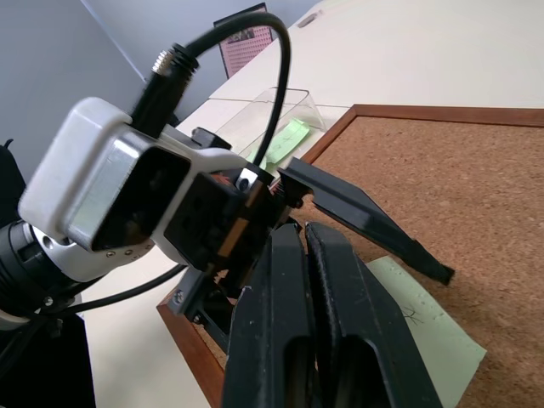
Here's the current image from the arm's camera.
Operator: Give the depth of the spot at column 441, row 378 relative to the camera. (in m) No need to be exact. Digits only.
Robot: 0.15
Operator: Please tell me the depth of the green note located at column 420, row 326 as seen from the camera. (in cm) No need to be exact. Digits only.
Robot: 16
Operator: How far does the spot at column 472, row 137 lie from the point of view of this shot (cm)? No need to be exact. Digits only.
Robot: 25
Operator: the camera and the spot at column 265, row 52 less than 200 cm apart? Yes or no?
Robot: Yes
